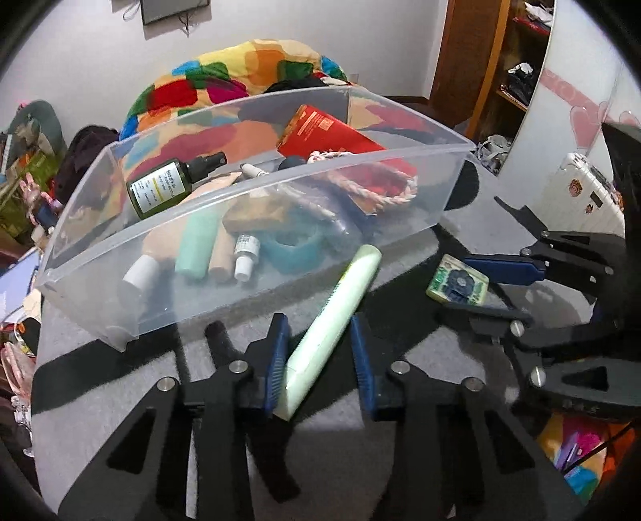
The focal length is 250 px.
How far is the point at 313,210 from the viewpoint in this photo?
0.358 ft

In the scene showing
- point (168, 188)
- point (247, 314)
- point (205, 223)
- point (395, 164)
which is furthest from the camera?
point (168, 188)

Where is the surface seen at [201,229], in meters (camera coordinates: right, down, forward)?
(-0.046, -0.012, 0.087)

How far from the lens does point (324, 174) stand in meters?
0.10

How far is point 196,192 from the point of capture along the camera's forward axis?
18.0 cm

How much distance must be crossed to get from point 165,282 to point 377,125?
21.4 cm

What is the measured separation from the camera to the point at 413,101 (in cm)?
197.1

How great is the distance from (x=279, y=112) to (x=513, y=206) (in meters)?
0.27

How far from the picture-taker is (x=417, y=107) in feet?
6.22

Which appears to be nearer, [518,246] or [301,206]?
[301,206]

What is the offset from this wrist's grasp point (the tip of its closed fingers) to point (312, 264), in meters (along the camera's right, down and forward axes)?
(-0.005, -0.032, 0.011)

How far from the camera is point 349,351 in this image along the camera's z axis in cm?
11.9

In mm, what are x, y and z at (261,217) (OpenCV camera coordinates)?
(-24, -17, 98)

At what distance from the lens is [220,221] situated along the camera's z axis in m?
0.09

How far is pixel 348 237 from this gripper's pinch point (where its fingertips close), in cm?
5.0

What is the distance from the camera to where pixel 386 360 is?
0.08 metres

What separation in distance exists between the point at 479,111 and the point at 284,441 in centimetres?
156.2

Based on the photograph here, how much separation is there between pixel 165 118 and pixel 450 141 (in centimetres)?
67.7

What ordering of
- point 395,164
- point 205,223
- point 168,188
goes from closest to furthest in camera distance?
1. point 205,223
2. point 395,164
3. point 168,188

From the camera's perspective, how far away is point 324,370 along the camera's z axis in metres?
0.11

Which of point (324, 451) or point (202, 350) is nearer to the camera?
point (324, 451)

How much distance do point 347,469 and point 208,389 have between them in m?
0.07

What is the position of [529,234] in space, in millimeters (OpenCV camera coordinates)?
(210, -24, 181)

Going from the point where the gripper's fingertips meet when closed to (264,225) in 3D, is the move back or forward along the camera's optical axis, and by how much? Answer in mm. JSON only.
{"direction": "back", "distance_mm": 28}

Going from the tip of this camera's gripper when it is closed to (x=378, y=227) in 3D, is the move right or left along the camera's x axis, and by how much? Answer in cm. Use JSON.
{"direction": "right", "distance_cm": 3.4}

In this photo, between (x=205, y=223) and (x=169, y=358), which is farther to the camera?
(x=169, y=358)

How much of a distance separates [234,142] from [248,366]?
0.677 feet
